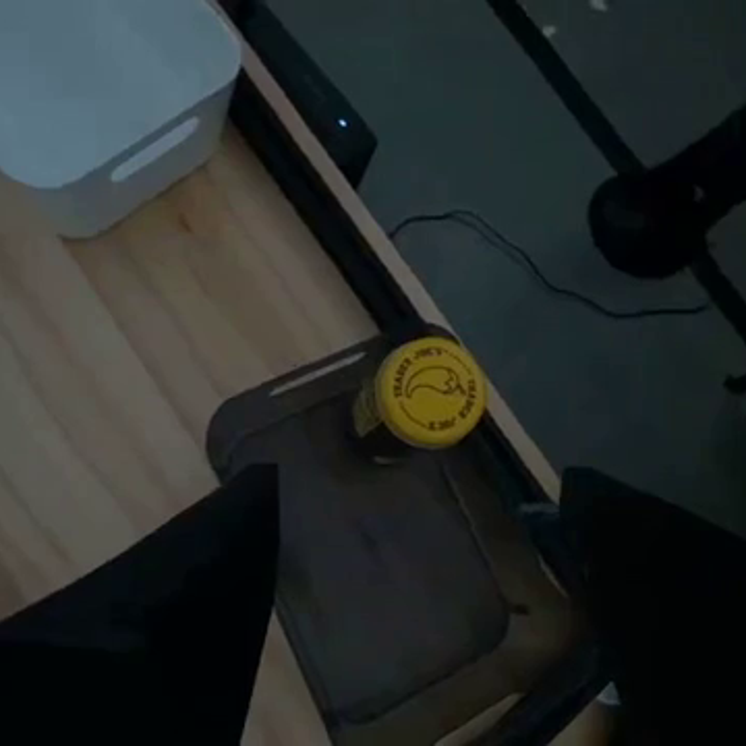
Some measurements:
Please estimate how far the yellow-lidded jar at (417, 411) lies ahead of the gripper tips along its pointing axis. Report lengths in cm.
approx. 17.9cm

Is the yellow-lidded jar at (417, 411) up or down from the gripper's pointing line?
down

